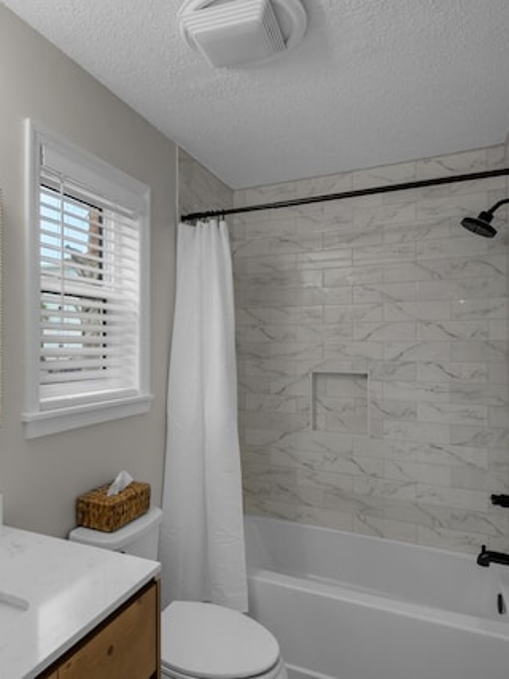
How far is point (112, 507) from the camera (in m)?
1.75
